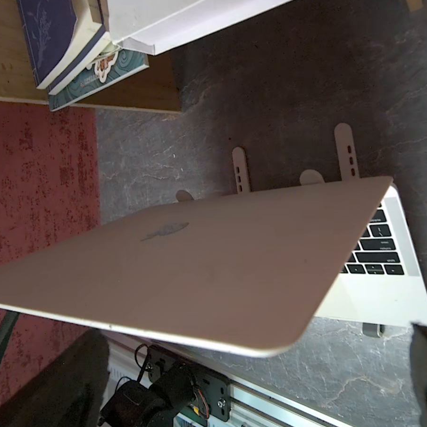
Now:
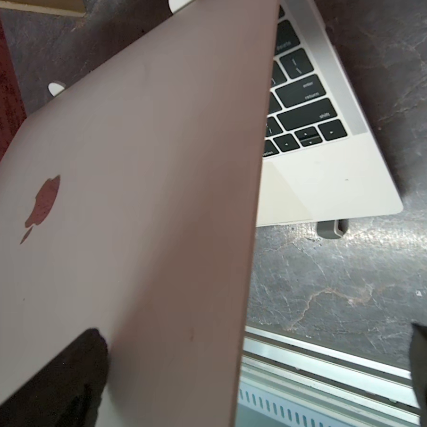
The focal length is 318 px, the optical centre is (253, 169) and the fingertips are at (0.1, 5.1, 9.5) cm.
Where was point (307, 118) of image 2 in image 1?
[377, 259]
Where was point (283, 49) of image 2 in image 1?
[374, 221]
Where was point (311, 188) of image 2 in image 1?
[365, 299]
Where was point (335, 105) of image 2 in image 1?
[400, 256]
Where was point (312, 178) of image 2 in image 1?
[368, 293]
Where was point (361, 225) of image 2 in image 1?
[398, 330]
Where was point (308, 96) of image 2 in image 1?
[382, 248]
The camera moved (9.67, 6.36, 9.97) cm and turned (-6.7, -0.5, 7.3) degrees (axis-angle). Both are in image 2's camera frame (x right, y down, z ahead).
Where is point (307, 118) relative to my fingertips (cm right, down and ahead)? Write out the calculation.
In image 1: (377, 259)
Lens distortion: small, but non-square pixels can throw off triangulation
Estimated depth ~ 22.4 cm
Right of the camera ~ 3.8 cm
Down from the camera ~ -3.3 cm
Offset = (right, down, depth) - fingertips = (3.8, -3.3, 22.4) - (0.1, 5.1, 9.5) = (3.7, -8.4, 12.9) cm
Between the fingers? no
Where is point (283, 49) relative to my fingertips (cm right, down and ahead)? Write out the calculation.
In image 1: (374, 221)
Lens distortion: small, but non-square pixels can throw off triangulation
Estimated depth ~ 19.1 cm
Right of the camera ~ 1.8 cm
Down from the camera ~ -6.7 cm
Offset = (right, down, depth) - fingertips = (1.8, -6.7, 19.1) - (0.1, 5.1, 9.5) = (1.7, -11.8, 9.6) cm
Between the fingers? no
